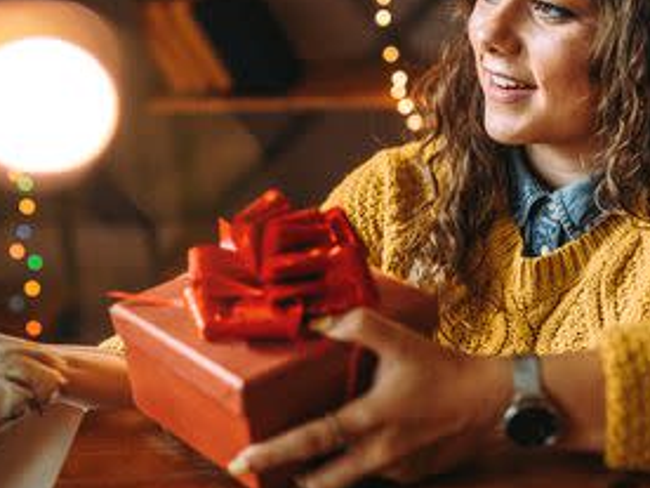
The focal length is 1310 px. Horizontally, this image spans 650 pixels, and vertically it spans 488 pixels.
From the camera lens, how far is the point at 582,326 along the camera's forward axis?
1.38 m

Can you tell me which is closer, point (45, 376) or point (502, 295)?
point (45, 376)

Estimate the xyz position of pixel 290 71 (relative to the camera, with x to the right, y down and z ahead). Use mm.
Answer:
(-98, -483, 3724)

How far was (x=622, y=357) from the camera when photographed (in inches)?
41.2

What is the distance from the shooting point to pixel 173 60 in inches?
146

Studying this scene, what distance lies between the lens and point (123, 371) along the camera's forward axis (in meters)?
1.28

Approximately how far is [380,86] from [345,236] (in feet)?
8.67

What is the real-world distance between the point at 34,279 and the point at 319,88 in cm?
102

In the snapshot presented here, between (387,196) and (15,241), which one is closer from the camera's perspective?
(387,196)

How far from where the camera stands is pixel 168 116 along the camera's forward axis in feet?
13.4

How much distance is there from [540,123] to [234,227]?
0.46m

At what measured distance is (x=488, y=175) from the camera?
4.88 feet

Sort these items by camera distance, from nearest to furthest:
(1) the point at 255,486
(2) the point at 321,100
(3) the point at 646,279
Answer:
1. (1) the point at 255,486
2. (3) the point at 646,279
3. (2) the point at 321,100

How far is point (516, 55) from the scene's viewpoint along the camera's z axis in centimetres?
139

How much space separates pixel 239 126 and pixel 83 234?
1.94 ft

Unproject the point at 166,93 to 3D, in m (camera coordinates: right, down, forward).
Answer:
(-0.48, -0.45, 3.94)

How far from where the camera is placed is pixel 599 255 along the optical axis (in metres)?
1.39

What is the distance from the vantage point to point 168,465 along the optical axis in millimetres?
1094

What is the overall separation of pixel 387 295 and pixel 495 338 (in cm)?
34

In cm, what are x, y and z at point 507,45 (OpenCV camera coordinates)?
(19, -20, 139)

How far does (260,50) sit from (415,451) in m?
2.73

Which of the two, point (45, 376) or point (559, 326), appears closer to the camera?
point (45, 376)

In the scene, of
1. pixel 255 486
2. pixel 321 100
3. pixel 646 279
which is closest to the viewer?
pixel 255 486
